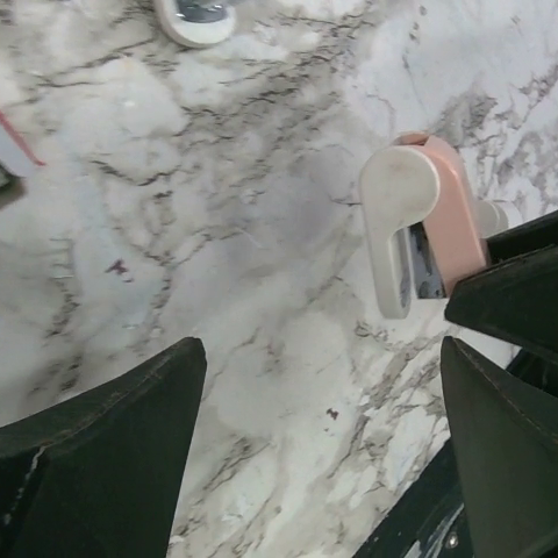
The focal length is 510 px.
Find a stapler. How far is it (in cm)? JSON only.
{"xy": [428, 223], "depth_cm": 16.3}
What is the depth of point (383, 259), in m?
0.170
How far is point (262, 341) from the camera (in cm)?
22.5
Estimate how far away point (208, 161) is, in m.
0.196
